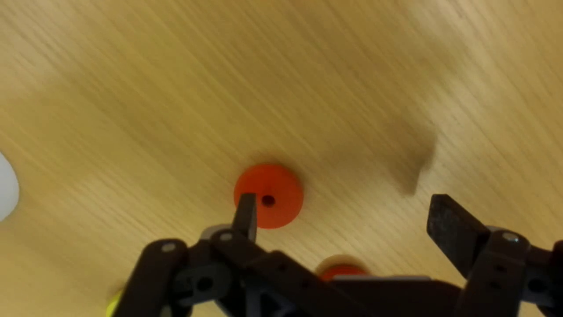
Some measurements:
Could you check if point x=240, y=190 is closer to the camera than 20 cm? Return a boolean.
True
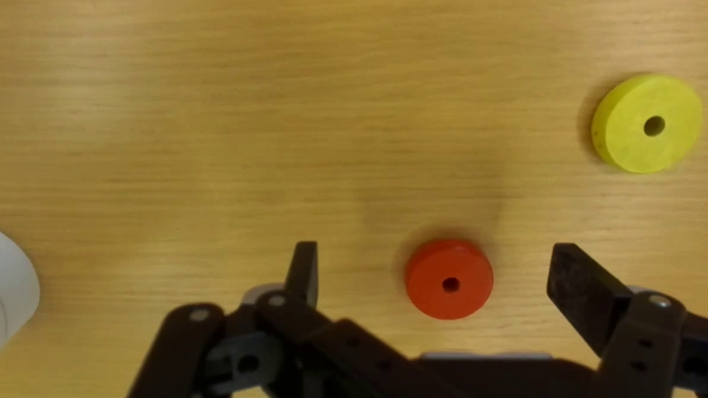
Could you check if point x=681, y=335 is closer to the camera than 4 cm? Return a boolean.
False
